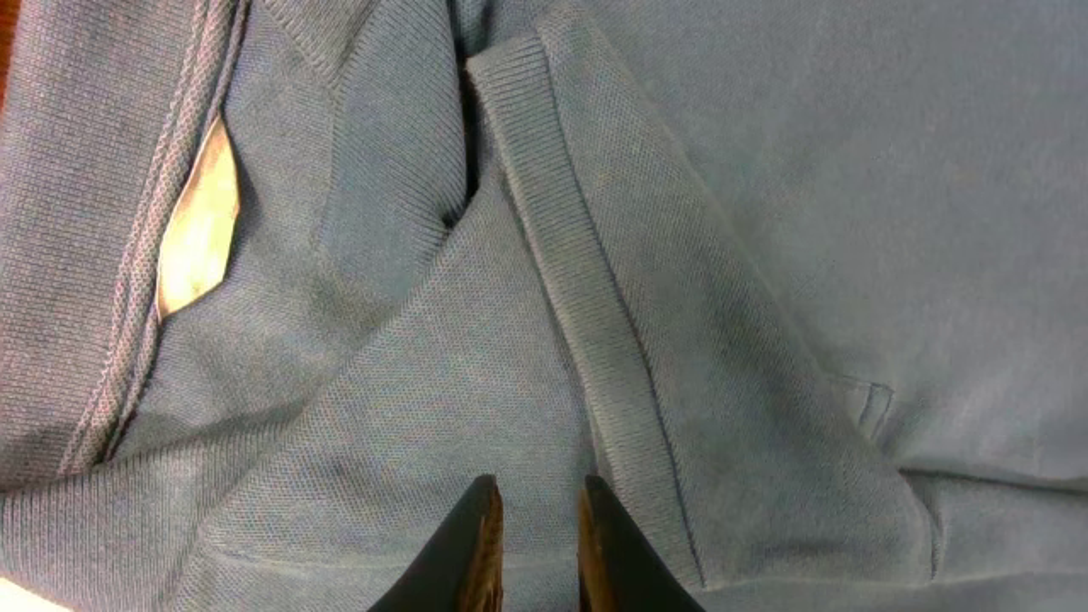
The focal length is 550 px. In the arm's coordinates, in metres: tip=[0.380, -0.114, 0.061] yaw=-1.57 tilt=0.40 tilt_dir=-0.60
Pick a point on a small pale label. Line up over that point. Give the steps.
Small pale label: pixel (194, 252)
Going straight down, the gripper lands at: (493, 404)
Offset right in the picture ≈ -0.073 m
Offset up in the picture ≈ 0.041 m
Picture right, in the arm's axes = (cos(yaw), sin(yaw)) = (cos(-1.57), sin(-1.57)) = (0.001, -1.000)
Picture up, in the arm's axes = (-sin(yaw), cos(yaw)) = (1.000, 0.001)
Move = offset right × picture right + offset up × picture up = -0.073 × (0.001, -1.000) + 0.041 × (1.000, 0.001) = (0.041, 0.073) m
Target = tip + move = (0.380, -0.114) + (0.041, 0.073) = (0.421, -0.041) m
Distance to move = √(0.041² + 0.073²) = 0.084 m
Lined up before the move (within 0.02 m)? 0.084 ≥ 0.02, so no
